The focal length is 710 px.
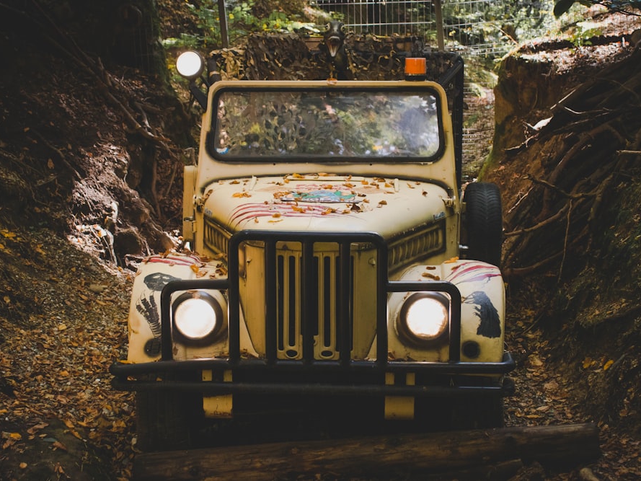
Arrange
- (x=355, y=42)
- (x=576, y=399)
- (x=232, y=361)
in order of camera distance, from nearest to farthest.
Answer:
(x=232, y=361) → (x=576, y=399) → (x=355, y=42)

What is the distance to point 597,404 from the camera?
4357 millimetres

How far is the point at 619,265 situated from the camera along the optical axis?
17.0 ft

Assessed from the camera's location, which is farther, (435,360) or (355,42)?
(355,42)

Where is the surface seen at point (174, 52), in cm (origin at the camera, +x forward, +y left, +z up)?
(1419, 291, 375)

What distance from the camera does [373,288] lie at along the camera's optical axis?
3.60m

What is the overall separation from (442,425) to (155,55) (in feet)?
25.2

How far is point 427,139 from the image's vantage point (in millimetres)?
4986

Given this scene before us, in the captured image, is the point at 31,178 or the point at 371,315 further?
the point at 31,178

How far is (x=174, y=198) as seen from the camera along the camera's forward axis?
30.7ft

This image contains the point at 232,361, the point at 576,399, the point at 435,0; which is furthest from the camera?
the point at 435,0

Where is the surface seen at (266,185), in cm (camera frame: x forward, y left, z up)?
(459, 35, 35)

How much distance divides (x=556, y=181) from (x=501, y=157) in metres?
2.88

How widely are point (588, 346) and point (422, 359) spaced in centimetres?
198

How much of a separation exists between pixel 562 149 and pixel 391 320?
410 cm

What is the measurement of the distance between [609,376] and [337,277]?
2059 mm

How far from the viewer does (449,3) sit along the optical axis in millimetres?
12773

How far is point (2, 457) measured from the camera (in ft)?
11.8

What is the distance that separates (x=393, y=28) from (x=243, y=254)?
30.7 ft

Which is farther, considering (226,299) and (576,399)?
(576,399)

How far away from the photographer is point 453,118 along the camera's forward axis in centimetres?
571

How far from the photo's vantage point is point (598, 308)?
5.05 meters

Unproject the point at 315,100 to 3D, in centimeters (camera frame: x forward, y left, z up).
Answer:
(508, 4, 100)
